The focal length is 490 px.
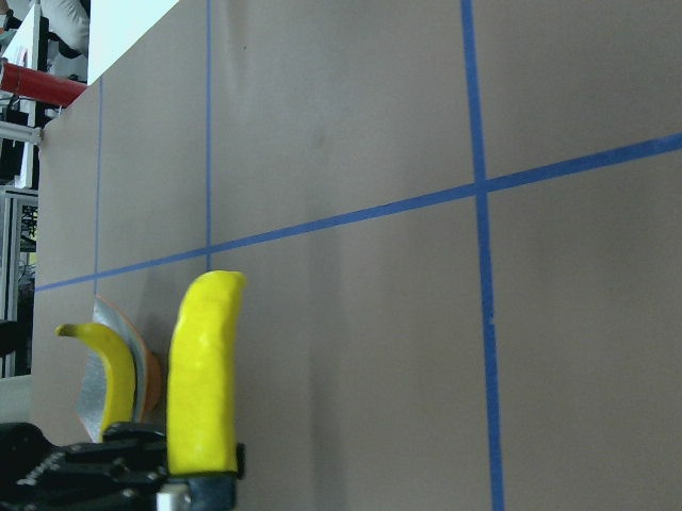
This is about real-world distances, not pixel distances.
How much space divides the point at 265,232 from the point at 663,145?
0.40 metres

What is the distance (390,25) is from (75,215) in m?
0.85

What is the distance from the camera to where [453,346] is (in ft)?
1.29

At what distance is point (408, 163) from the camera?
1.429 feet

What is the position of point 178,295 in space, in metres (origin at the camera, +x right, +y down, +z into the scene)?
(-0.235, 0.060, 0.710)

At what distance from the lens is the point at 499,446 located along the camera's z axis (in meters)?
0.36

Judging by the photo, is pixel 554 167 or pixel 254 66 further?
pixel 254 66

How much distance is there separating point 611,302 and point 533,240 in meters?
0.07

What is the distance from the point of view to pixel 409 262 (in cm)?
42.8

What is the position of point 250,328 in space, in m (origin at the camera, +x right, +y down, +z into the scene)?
(-0.107, 0.089, 0.583)

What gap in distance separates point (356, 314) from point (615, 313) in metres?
0.22

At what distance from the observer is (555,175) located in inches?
13.61

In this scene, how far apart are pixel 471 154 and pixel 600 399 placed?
0.656 feet

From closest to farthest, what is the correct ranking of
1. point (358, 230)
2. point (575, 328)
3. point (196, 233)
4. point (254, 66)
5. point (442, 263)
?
point (575, 328) → point (442, 263) → point (358, 230) → point (254, 66) → point (196, 233)

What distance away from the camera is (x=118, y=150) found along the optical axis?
897 millimetres

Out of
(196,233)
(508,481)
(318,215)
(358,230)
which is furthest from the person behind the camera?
(196,233)

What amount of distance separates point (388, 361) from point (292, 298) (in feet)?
0.47

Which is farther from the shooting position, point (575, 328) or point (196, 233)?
point (196, 233)

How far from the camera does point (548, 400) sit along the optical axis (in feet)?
1.11

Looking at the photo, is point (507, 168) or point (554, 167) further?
point (507, 168)

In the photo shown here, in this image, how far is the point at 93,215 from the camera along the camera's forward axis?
0.97 m

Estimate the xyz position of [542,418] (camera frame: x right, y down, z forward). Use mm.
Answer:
(140, 115, 341)

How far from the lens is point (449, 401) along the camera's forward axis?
1.289ft
